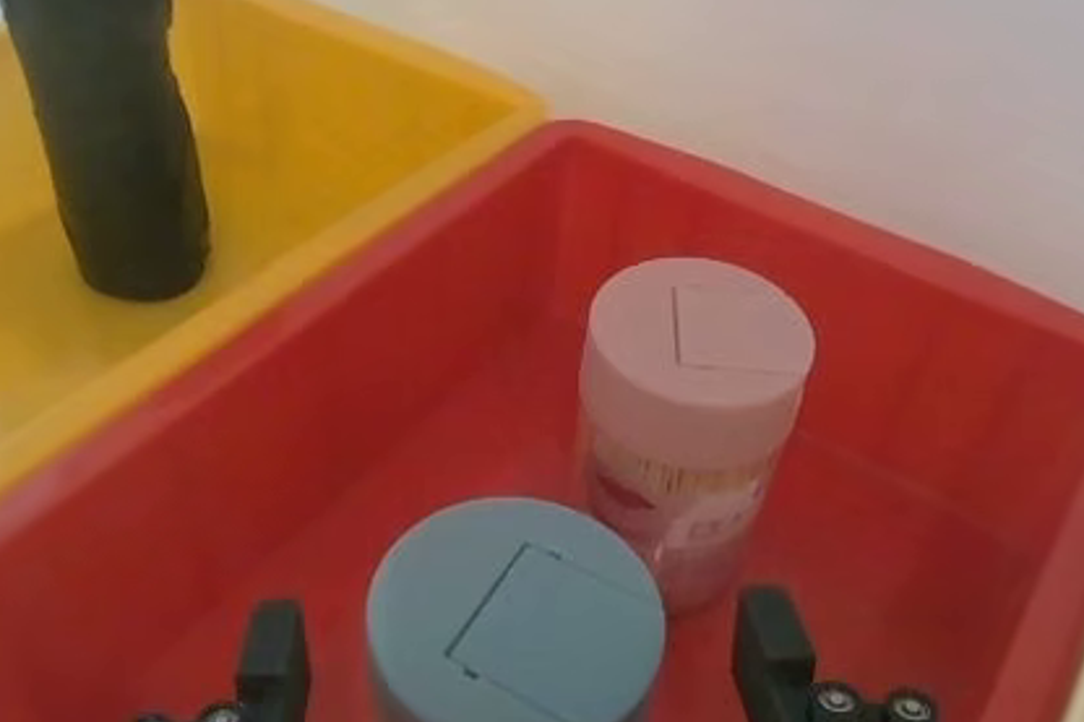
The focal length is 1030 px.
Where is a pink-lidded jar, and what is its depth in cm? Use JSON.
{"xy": [694, 418], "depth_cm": 20.9}
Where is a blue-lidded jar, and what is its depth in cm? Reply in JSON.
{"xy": [512, 663], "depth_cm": 15.8}
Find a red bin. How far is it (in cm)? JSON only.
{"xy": [996, 418], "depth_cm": 26.5}
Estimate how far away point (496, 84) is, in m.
0.33
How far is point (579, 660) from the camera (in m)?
0.16
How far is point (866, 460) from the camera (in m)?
0.29
